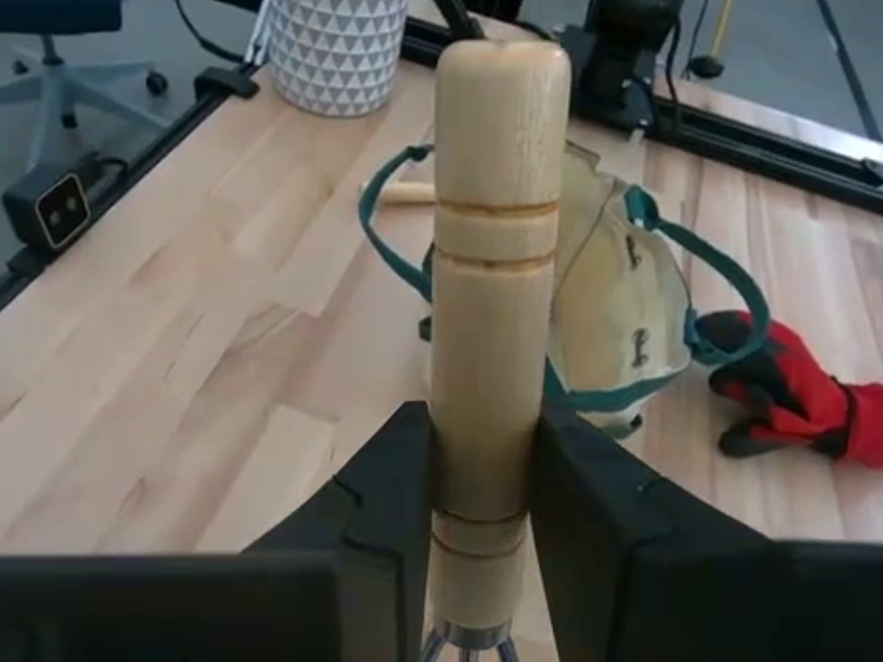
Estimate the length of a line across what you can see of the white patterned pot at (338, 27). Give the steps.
True size ≈ 12.1 cm
Opposite edges: (272, 40), (398, 57)
Apparent size = √((398 − 272)² + (57 − 40)²) = 127 px
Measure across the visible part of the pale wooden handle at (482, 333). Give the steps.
True size ≈ 1.6 cm
Opposite edges: (433, 333), (545, 335)
Apparent size = √((545 − 433)² + (335 − 333)²) = 112 px
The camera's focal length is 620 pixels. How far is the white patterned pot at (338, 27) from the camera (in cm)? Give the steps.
Distance from the camera = focal length × true size / apparent size = 620 × 12.1 / 127 = 59.1 cm
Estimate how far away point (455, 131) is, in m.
0.08
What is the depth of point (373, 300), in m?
0.48
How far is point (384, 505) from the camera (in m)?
0.07
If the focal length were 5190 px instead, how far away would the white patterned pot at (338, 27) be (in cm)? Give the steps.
Distance from the camera = focal length × true size / apparent size = 5190 × 12.1 / 127 = 494.5 cm
